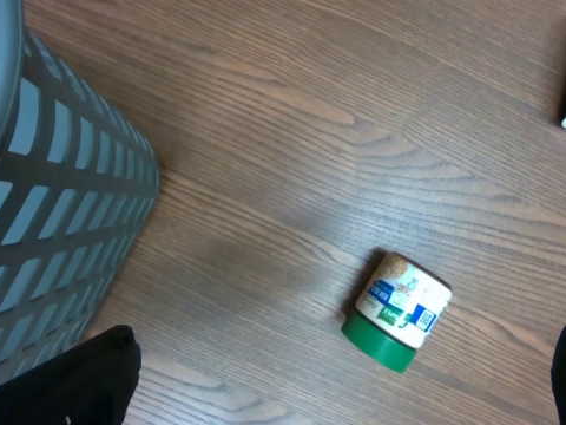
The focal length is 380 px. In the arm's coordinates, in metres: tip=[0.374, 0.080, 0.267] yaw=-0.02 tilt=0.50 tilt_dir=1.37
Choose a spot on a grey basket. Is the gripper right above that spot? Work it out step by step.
Grey basket: at (53, 183)
Spot straight below the gripper: (297, 257)
Gap right in the picture: about -0.105 m
Gap up in the picture: about 0.048 m
Picture right, in the arm's axes = (cos(yaw), sin(yaw)) = (cos(-0.02), sin(-0.02)) = (1.000, -0.020)
Picture up, in the arm's axes = (-sin(yaw), cos(yaw)) = (0.020, 1.000)
Move = gap right * picture right + gap up * picture up = -0.105 * (1.000, -0.020) + 0.048 * (0.020, 1.000) = (-0.104, 0.050) m
Goal = tip + move = (0.374, 0.080) + (-0.104, 0.050) = (0.270, 0.130) m
Length of the move = sqrt((-0.104)^2 + 0.050^2) = 0.115 m
Lined up (within 0.02 m)? 0.115 >= 0.02, so no
